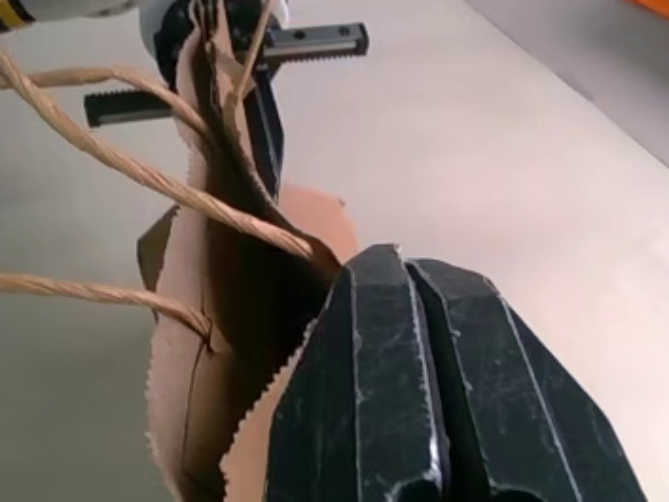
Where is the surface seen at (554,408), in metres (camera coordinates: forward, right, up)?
(0.065, 0.019, -0.014)

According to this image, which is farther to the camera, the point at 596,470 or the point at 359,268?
the point at 359,268

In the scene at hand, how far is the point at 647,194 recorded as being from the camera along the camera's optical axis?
391mm

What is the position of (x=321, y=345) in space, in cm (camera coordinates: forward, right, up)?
(7.4, -0.1, -0.9)

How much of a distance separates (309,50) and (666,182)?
0.217 m

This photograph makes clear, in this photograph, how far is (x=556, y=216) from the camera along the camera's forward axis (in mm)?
385

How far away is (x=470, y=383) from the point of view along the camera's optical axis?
66 millimetres

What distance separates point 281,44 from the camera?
29.3cm

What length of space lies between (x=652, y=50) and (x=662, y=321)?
0.249m

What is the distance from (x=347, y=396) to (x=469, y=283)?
0.023 m

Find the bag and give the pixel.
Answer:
[232, 307]

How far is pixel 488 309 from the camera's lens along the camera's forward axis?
0.249ft

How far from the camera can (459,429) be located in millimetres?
64

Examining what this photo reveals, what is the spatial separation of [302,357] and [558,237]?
1.052 feet

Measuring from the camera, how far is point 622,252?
362 mm

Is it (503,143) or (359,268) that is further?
(503,143)

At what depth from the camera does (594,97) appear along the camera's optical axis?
0.461m
